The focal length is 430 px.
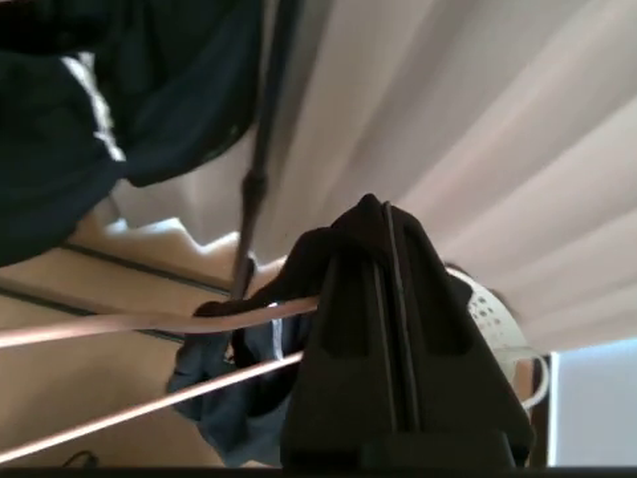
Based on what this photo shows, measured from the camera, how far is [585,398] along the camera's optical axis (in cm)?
113.0

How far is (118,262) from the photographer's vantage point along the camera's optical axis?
1223 millimetres

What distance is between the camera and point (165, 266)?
1.253 meters

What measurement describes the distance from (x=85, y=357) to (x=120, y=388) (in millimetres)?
117

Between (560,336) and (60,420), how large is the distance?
133.0cm

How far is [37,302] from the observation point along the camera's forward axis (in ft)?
3.745

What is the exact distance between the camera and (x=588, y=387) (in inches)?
44.53

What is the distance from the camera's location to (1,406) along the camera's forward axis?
1.020 meters

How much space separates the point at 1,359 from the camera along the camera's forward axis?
41.65 inches

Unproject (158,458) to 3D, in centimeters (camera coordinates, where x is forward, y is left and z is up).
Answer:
(106.2, 38.9, -53.7)

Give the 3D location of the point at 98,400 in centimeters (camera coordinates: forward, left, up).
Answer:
(108.1, 54.0, -39.8)

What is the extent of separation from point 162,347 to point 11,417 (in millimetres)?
347

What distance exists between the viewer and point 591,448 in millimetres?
1065

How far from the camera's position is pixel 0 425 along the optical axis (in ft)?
3.302

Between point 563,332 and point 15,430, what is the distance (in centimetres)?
140.0

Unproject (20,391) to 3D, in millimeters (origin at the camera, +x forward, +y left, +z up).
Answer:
(1042, 700, -358)
